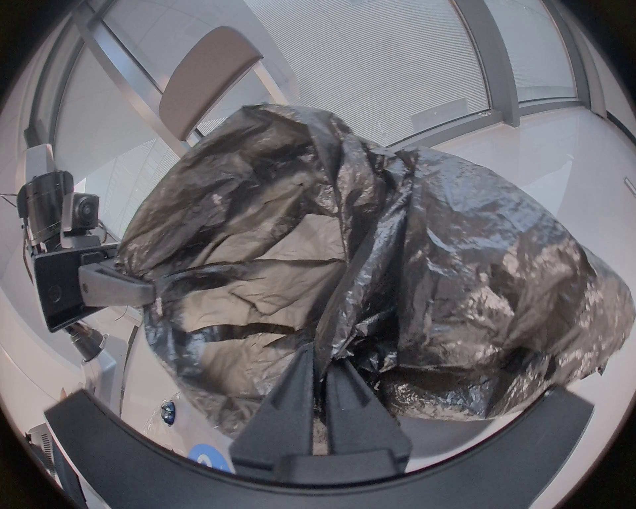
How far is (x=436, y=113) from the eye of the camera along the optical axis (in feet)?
1.889

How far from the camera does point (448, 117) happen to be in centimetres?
57.5

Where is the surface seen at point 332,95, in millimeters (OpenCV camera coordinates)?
(66, -683, 576)

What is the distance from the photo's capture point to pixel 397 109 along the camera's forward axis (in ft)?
1.960

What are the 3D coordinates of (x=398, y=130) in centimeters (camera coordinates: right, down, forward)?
(39.4, -59.5, 67.1)

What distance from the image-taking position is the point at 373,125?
66.9 cm

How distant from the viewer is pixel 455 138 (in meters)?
0.586

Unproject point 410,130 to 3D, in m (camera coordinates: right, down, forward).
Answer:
(0.454, -0.603, 0.661)

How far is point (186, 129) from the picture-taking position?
15.83 inches

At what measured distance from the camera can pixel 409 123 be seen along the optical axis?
2.096 feet

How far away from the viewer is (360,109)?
0.616m

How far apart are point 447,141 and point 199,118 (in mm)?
1025

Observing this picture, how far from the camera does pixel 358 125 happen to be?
0.674 m
